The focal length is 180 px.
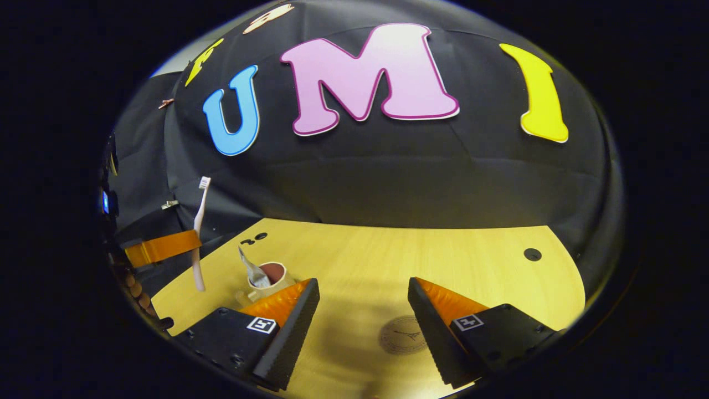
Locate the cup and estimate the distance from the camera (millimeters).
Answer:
[273,275], 289 millimeters

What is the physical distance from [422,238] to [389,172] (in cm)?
21.6

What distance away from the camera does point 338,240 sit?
1.678ft

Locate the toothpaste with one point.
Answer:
(252, 270)

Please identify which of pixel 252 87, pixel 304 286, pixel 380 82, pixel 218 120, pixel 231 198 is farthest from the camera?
pixel 231 198

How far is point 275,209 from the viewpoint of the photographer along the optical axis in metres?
0.64

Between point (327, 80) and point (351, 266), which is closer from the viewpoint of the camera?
point (327, 80)

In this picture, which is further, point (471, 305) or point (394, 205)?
point (394, 205)

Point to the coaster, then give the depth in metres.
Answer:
(403,334), 0.199 metres

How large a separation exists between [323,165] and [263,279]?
12.75 inches

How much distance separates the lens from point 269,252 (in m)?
0.48

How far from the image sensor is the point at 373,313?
0.26 m

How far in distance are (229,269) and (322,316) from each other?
332 mm

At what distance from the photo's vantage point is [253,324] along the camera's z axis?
6.1cm

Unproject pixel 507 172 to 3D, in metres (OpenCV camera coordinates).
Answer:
(0.342, -0.081, 0.288)

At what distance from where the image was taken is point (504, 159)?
0.905 feet

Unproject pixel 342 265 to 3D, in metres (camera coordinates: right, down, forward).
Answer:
(-0.032, 0.164, 0.398)

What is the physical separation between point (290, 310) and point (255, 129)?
0.50 metres

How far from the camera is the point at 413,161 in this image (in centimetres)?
35.9

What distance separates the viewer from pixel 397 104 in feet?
0.95
